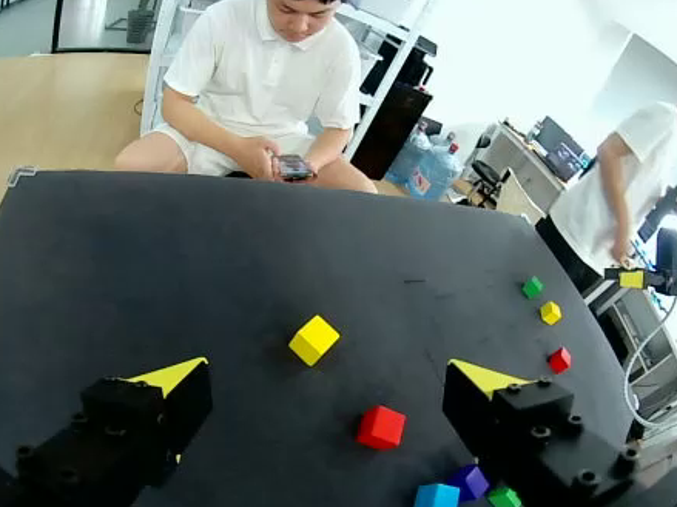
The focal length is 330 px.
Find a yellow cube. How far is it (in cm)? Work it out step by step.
Pixel: (312, 339)
Endpoints: (298, 356), (329, 324)
Span in the image = sqrt((329 - 298)^2 + (356 - 324)^2) = 45 px
Physical span: about 4.2 cm
Distance = focal length * physical span / span in the image = 330 * 4.2 / 45 = 30.8 cm
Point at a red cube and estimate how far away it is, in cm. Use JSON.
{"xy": [381, 429], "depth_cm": 24.5}
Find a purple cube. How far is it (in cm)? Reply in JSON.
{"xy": [474, 481], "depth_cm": 23.0}
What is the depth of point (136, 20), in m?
2.20
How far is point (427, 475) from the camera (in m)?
0.25
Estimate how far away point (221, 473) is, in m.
0.20
